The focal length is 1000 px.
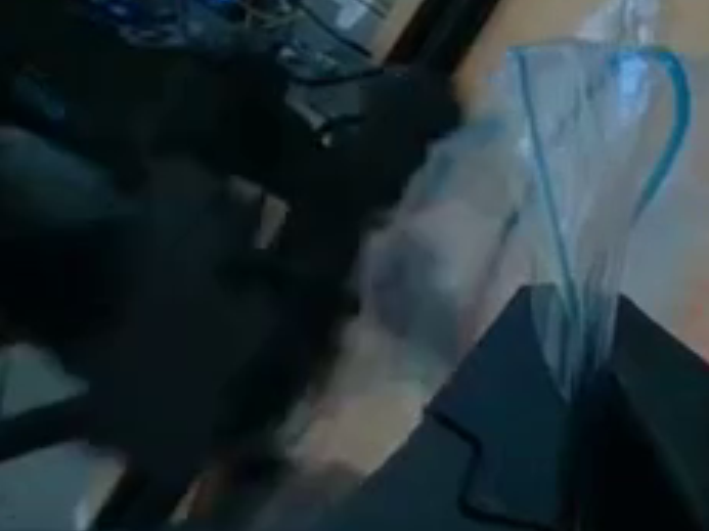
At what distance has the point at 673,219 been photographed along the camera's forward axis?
381 mm

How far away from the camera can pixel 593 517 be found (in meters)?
0.087

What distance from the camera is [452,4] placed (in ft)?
2.109

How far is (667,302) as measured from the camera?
36.5 centimetres

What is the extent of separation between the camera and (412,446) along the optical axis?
0.072 meters

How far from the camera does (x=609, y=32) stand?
19.15 inches

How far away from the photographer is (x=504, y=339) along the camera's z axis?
0.296 feet

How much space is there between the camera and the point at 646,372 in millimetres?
81

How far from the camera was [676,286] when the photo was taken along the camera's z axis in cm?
36.3
